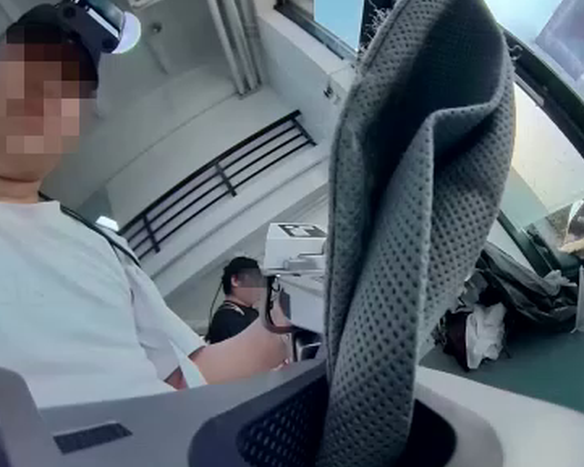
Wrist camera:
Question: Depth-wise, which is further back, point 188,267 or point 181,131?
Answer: Point 181,131.

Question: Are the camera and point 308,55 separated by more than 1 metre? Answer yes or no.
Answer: Yes.

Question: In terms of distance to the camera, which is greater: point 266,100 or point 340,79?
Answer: Point 266,100.

